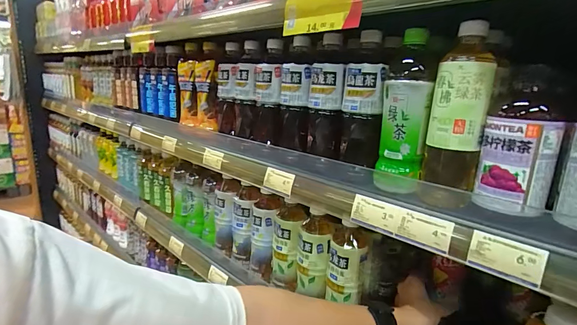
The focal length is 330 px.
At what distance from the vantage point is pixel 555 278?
31.1 cm

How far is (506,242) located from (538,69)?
18.3 centimetres

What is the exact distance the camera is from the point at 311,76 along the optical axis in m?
0.510

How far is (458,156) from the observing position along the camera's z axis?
395mm

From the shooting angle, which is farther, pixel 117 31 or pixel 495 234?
pixel 117 31

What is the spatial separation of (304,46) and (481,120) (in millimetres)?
304

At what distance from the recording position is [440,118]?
38.5 cm

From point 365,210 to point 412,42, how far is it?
0.742 feet

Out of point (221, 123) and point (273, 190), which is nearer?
point (273, 190)

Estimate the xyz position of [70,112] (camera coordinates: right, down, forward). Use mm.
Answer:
(-998, -228, 1489)

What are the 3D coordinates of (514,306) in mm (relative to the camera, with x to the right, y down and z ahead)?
(361, 229, 520)

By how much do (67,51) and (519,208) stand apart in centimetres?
170.6

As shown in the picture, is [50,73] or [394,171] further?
[50,73]

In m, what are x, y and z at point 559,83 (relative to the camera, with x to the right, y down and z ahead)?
(0.329, -0.096, 0.395)

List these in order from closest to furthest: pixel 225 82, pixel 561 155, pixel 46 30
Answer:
pixel 561 155, pixel 225 82, pixel 46 30

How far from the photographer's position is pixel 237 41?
66.6 cm

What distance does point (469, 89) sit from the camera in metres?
0.363

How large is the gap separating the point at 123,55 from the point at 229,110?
1.708ft

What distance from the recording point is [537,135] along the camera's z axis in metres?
0.327

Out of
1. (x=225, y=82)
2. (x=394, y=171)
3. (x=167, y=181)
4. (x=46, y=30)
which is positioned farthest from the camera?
(x=46, y=30)

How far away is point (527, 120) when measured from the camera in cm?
32.9

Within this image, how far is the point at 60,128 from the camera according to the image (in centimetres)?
167.4

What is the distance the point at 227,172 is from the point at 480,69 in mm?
467
